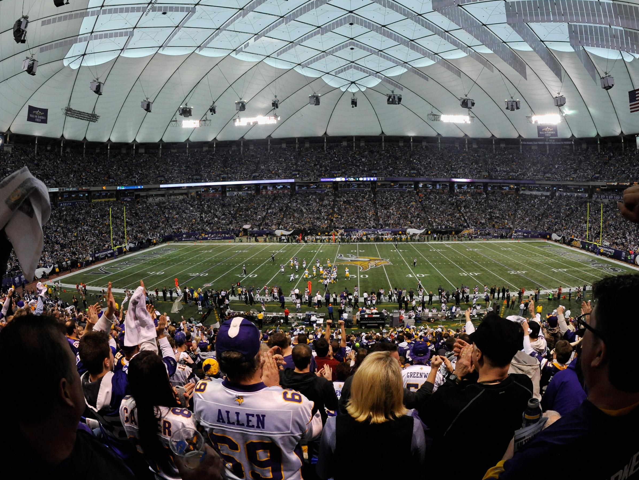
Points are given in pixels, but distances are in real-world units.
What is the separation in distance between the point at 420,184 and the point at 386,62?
28.9m

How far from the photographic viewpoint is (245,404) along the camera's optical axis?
292 centimetres

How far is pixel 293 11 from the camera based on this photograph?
3536cm

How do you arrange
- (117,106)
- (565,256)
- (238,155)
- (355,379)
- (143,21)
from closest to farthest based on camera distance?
(355,379) → (143,21) → (565,256) → (117,106) → (238,155)

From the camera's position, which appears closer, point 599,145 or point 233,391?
point 233,391

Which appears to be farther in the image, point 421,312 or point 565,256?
point 565,256

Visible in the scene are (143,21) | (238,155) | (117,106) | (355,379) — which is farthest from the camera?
(238,155)

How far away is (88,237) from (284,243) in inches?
888

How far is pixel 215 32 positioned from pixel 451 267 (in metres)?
29.2

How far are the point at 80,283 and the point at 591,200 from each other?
202ft

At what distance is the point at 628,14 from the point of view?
2797cm

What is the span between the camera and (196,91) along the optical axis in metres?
55.9

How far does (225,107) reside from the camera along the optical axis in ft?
204

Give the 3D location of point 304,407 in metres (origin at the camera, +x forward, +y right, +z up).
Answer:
(2.93, -0.09, -1.08)

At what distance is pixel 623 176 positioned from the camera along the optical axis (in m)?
57.2

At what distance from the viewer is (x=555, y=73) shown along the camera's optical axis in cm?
4100

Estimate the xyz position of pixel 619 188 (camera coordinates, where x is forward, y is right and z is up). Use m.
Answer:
(58.22, 40.43, 6.97)

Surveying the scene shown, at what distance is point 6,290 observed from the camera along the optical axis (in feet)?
105

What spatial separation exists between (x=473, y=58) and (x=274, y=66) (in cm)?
2252

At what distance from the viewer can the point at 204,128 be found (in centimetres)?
7176

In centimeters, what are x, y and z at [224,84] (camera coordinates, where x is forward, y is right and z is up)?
(5523, -1160, 1903)

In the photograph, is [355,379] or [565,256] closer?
[355,379]

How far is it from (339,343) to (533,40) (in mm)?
36454
